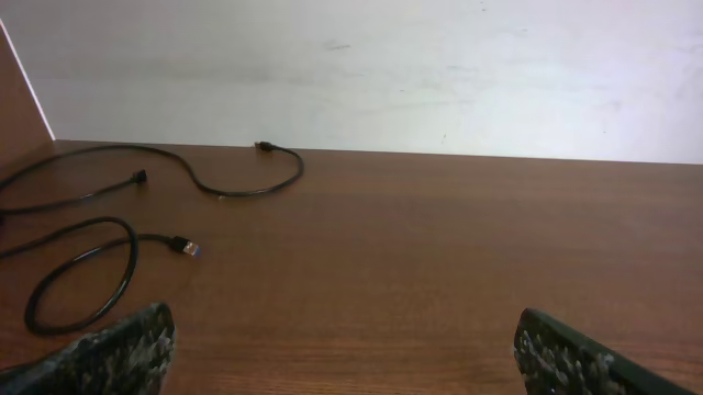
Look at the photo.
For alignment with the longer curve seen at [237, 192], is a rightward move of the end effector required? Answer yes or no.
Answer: No.
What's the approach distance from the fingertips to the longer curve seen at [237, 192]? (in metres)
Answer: 0.369 m.
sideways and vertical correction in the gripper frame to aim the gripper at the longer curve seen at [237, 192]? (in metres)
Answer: 0.157 m to the left / 0.135 m down.
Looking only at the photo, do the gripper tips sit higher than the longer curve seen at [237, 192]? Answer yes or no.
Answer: No.
